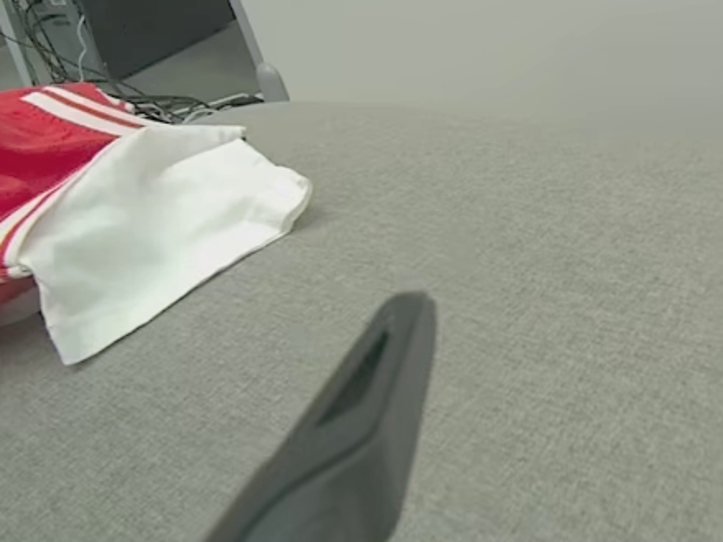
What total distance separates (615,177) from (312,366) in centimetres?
16.5

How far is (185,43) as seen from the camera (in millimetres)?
2199

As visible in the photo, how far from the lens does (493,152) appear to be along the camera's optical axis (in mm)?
427

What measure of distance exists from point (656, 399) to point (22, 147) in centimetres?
32.0

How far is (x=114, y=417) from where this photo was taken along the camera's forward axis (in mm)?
307

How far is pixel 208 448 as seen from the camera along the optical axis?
0.896 ft

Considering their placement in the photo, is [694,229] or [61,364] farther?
[61,364]

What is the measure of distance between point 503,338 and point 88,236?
18.0cm

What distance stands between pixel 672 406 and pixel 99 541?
0.551 feet

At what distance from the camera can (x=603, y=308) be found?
0.267 m

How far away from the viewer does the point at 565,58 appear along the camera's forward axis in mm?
756

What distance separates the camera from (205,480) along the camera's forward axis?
26.1 centimetres

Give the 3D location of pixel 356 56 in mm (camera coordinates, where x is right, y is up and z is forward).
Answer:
(-2, 254, 997)

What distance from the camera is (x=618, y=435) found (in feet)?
0.705

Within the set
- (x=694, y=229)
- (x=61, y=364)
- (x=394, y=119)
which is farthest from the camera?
(x=394, y=119)

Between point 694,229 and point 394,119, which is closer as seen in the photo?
point 694,229

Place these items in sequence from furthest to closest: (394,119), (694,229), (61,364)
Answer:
(394,119), (61,364), (694,229)

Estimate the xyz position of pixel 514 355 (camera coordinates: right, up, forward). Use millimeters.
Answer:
(49, -27, 260)

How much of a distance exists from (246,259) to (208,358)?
72 mm

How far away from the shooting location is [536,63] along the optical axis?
78.8cm

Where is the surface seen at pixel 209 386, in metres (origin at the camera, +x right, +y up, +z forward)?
(-0.049, -0.040, 0.303)

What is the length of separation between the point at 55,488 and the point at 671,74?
22.95 inches
